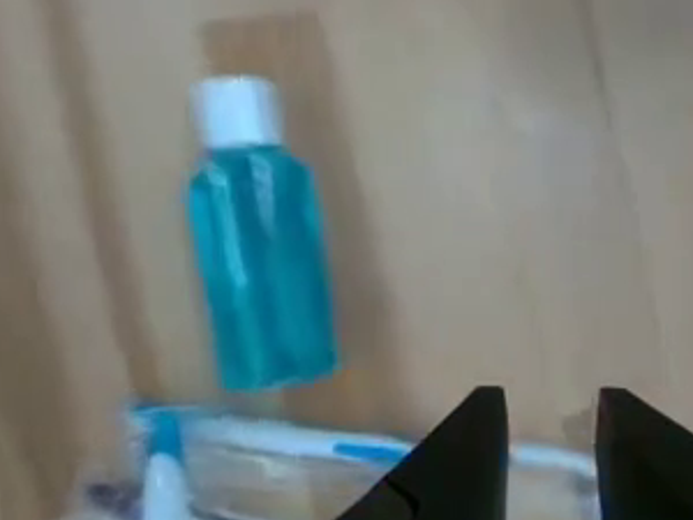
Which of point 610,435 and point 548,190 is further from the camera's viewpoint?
point 548,190

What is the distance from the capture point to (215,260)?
0.228m

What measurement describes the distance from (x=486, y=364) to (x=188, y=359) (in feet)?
0.313

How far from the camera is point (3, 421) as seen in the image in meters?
0.235

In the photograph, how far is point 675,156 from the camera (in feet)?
0.855

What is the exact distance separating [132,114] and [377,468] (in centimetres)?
13.2

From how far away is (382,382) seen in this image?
0.810 feet

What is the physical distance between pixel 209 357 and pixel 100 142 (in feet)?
0.234

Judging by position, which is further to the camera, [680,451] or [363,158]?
[363,158]

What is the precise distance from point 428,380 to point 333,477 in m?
0.044

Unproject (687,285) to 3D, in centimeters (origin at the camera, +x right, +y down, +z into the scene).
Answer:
(12.5, 0.9, 26.0)

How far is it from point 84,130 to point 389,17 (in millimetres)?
100

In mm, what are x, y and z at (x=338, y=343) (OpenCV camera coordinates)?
(-2, 27, 245)

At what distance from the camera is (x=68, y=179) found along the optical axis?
23.8 cm

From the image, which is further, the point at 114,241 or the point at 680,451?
the point at 114,241

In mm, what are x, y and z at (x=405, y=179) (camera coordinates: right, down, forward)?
(20, -26, 249)

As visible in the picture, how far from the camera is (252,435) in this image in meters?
0.239

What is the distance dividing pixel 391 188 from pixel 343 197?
16 millimetres

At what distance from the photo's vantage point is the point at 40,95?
0.238 meters

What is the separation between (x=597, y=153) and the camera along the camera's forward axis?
10.12 inches

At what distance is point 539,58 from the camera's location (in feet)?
0.837
